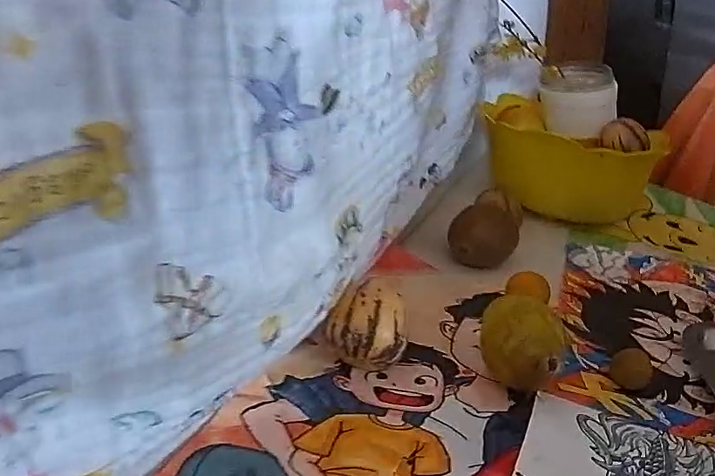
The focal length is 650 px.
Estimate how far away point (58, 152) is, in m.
0.157
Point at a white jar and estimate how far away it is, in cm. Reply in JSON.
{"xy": [575, 99], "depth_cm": 56.0}
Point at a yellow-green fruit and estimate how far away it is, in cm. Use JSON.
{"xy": [523, 343], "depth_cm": 35.1}
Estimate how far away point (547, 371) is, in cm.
34.6
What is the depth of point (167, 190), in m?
0.202
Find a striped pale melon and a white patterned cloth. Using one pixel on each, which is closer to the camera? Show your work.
Striped pale melon: at (365, 329), depth ≈ 35.9 cm
White patterned cloth: at (42, 76), depth ≈ 14.4 cm
Comparison: 14.4 < 35.9
Closer: white patterned cloth
